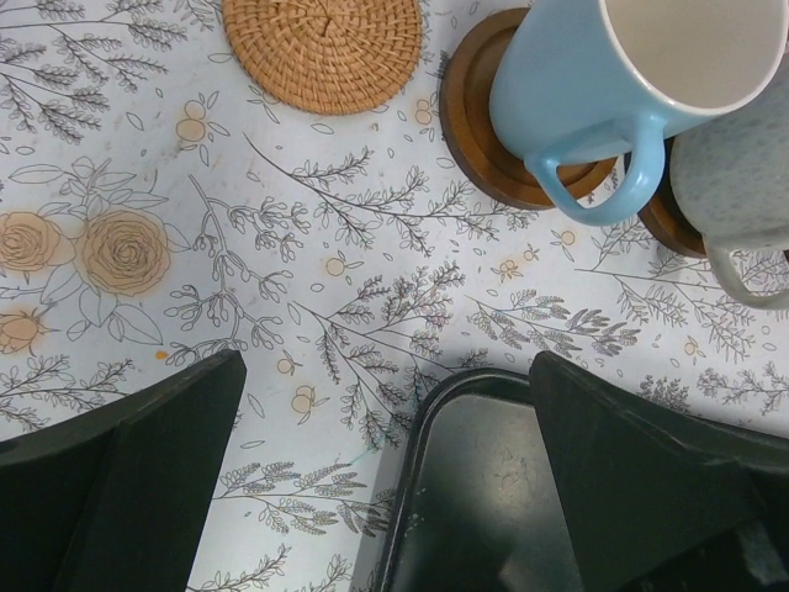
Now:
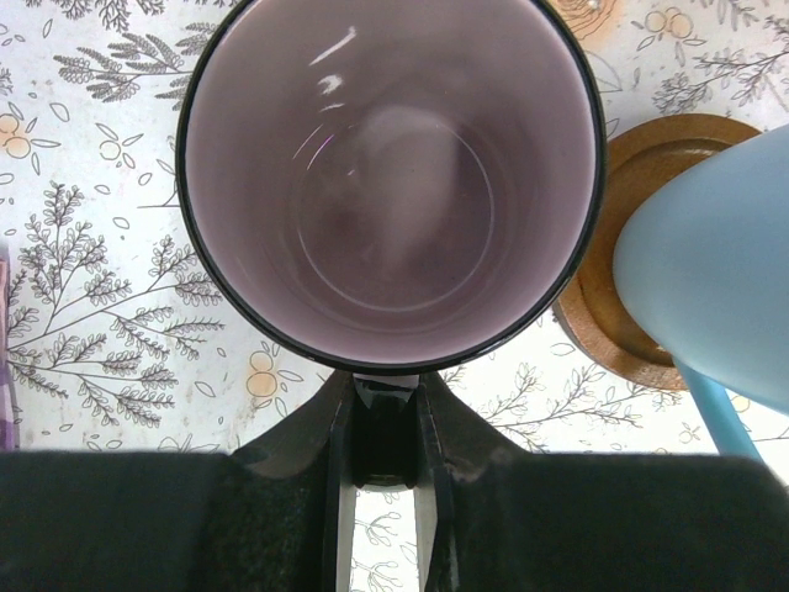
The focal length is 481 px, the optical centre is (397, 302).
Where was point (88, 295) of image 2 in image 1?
[37, 7]
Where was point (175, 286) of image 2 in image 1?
[129, 25]
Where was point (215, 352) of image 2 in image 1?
[153, 91]
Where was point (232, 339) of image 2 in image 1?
[172, 84]
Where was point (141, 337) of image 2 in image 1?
[82, 59]
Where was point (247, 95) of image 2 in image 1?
out of view
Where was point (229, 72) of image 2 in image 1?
out of view
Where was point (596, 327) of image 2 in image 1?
[473, 140]
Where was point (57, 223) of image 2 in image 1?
out of view
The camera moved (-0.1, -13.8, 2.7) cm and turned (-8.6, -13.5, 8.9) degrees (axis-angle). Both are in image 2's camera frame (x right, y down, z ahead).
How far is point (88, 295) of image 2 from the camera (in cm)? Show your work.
Same point in image 1: (37, 7)
Lens distortion: small
Without the rotation = (37, 7) rotated by (8.6, 13.5, -8.9) degrees = (124, 2)
Disparity in y = 2 − 295 = -293 px
Pixels from centre = 2 − 302 = -300 px
Depth = (focal length × move down − pixels from centre × move ahead) / disparity = (481 × (-13.8) − (-300) × 2.7) / (-293) = (-6637.8 − (-810)) / (-293) = -5827.8 / (-293) = 19.9 cm
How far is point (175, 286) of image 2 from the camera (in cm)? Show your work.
Same point in image 1: (129, 25)
Lens distortion: small
Without the rotation = (129, 25) rotated by (8.6, 13.5, -8.9) degrees = (203, -5)
Disparity in y = -5 − 286 = -291 px
Pixels from centre = -5 − 302 = -307 px
Depth = (focal length × move down − pixels from centre × move ahead) / disparity = (481 × (-13.8) − (-307) × 2.7) / (-291) = (-6637.8 − (-828.9)) / (-291) = -5808.9 / (-291) = 20.0 cm
